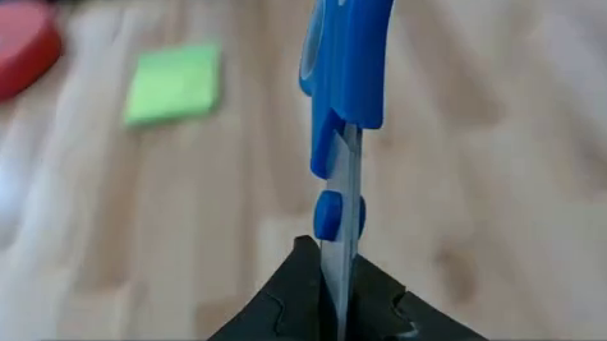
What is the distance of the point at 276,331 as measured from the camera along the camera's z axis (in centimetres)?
6.0

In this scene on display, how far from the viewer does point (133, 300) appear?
0.813 ft

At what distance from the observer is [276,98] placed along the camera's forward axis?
1.100 feet

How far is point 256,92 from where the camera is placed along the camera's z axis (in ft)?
1.126

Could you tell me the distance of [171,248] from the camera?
10.49 inches

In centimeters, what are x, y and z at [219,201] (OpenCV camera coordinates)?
(-5.8, 2.1, 28.3)

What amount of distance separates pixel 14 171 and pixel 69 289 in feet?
0.447

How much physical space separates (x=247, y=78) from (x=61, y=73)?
0.199m

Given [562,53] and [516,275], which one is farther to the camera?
[562,53]

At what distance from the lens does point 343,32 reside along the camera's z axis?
7.0 centimetres

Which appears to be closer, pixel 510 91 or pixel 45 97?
pixel 510 91

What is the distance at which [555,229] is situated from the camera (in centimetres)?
23.7

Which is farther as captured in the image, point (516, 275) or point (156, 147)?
point (156, 147)

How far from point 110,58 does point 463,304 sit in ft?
1.249

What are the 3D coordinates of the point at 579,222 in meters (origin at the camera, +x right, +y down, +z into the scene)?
(0.156, 0.030, 0.237)

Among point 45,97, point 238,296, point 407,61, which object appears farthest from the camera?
point 45,97

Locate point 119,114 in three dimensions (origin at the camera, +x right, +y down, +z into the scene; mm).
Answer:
(-160, -49, 354)

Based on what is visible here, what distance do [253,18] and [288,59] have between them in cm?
7.8

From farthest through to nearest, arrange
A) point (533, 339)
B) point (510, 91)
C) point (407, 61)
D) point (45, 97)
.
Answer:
point (45, 97)
point (407, 61)
point (510, 91)
point (533, 339)

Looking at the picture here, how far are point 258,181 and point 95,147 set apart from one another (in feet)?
0.492

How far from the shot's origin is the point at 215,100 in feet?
1.112

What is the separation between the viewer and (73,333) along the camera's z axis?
240 mm

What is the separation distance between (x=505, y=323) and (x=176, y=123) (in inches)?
10.57
